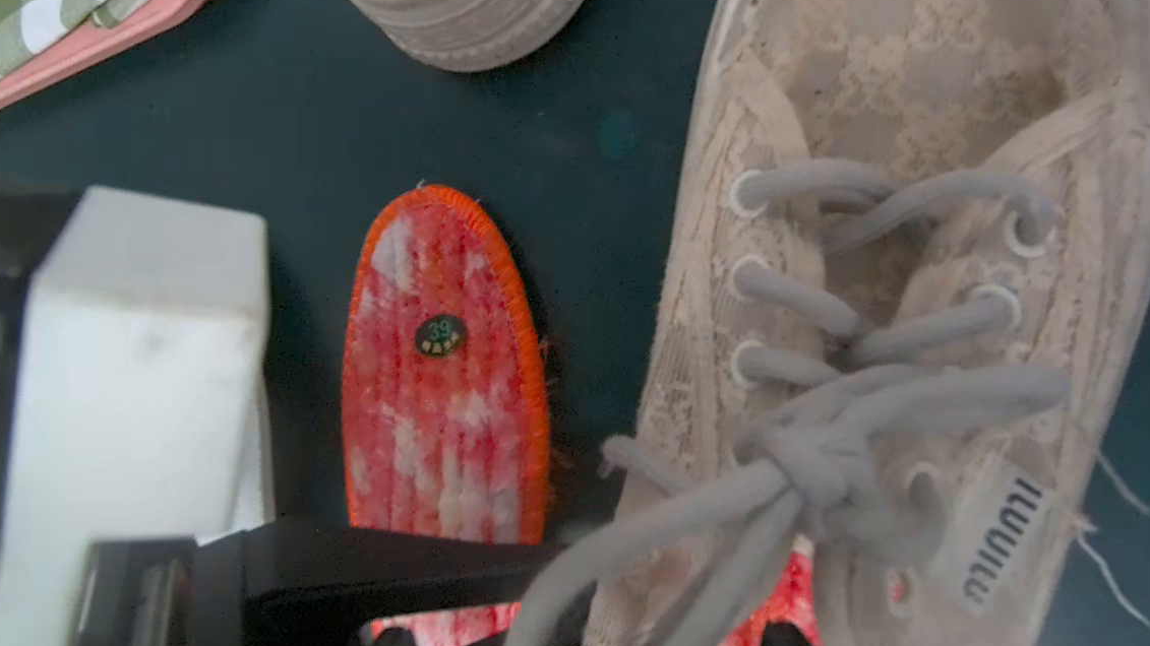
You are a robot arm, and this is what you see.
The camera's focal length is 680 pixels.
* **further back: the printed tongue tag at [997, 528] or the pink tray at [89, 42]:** The pink tray.
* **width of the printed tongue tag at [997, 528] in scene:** 1.3 centimeters.
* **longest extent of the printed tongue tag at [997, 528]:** 2.4 centimeters.
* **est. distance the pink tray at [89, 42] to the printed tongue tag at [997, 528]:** 33.1 centimeters.
